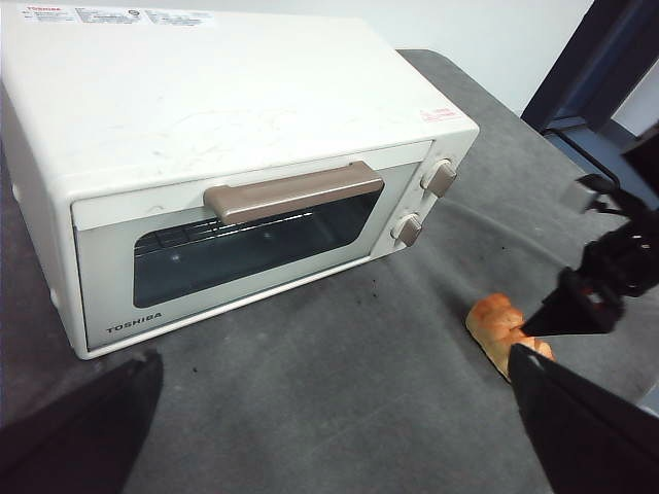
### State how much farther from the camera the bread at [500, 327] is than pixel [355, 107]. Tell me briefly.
Just about 11.1 cm.

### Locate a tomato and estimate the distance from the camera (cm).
I don't see the tomato anywhere in the frame.

